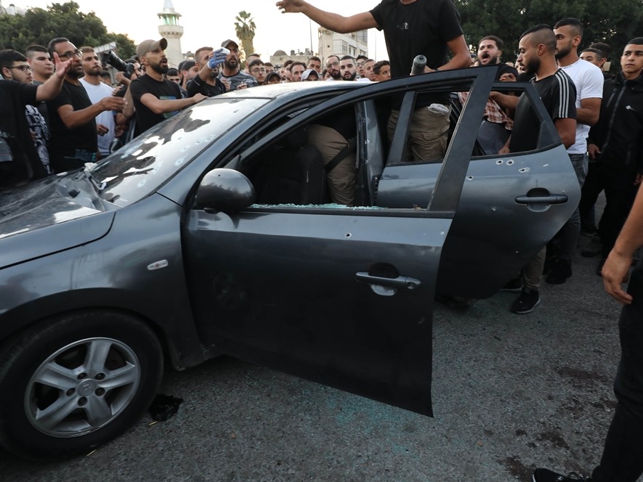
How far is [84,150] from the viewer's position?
170 inches

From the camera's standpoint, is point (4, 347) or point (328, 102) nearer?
point (4, 347)

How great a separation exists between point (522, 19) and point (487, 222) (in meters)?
30.0

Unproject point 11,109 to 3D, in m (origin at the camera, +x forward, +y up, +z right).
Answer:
(3.47, 1.00, -2.35)

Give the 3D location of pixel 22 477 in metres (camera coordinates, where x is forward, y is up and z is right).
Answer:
(1.92, -0.98, -1.24)

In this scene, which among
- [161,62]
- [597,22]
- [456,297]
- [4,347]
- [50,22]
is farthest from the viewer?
[50,22]

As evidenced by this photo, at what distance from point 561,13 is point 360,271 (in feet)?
101

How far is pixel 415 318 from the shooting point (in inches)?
69.8

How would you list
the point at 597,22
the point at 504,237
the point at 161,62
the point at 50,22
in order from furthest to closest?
the point at 50,22
the point at 597,22
the point at 161,62
the point at 504,237

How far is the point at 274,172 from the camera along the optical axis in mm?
2685

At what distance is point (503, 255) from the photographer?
2.55 m

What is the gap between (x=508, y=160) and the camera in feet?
8.40

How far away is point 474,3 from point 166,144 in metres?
30.7

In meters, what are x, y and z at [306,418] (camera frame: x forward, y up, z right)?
(2.20, -0.86, -0.07)

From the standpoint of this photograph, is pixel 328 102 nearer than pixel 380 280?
No

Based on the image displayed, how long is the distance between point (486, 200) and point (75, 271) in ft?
6.75

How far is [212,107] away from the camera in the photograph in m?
2.73

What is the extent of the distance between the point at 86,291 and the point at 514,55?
1210 inches

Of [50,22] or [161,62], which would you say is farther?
[50,22]

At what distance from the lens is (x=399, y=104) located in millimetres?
2734

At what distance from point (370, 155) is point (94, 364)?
1724mm

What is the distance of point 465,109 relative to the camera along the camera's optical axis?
2.02m

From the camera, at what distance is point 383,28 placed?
3.39 meters
